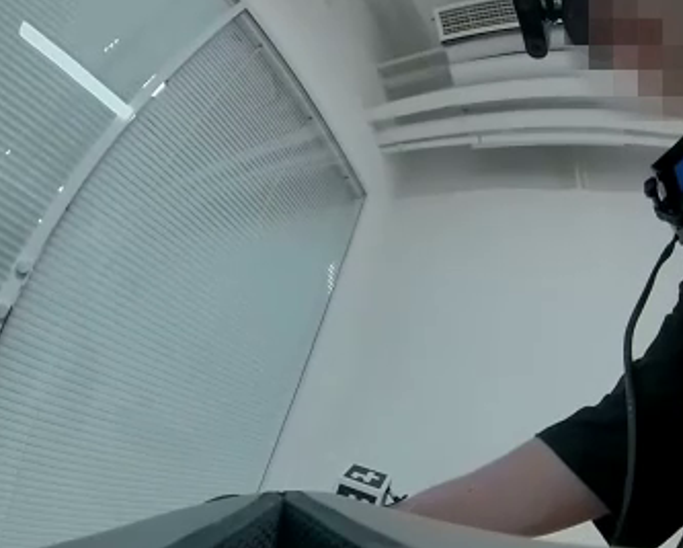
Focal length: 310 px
Query: For this image, determine the depth of pixel x=333, y=265. [centimetres] Tell me briefly.
Result: The camera is 152.1 centimetres from pixel x=333, y=265.
Query: Give me the range from the camera to pixel x=261, y=185. [centimetres] Tell me briefly.
Result: Pixel x=261, y=185 sits about 111.6 centimetres away.
Query: Tell me if pixel x=169, y=76 is beyond 190 centimetres from the camera. (yes/no)
Result: No.
Query: Which is at a greater distance from the camera, pixel x=183, y=421 or pixel x=534, y=148? Tell me briefly.
Result: Pixel x=534, y=148.
Query: Which of these is closer to the viewer: pixel x=517, y=460 or pixel x=42, y=510? Tell me briefly.
Result: Should be pixel x=517, y=460.
